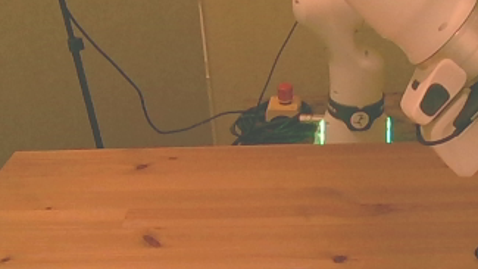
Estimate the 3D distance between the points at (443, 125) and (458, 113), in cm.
1.9
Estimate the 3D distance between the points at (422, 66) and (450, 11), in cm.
6.1
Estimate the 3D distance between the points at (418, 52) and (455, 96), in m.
0.06
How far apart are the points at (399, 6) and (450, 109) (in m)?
0.12
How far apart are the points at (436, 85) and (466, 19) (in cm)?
6.6
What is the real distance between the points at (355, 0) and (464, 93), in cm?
14.1
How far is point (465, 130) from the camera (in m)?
0.60
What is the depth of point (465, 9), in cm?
54.5
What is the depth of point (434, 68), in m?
0.57
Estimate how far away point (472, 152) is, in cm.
60.6
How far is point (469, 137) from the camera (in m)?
0.60
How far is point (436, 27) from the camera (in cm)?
54.8
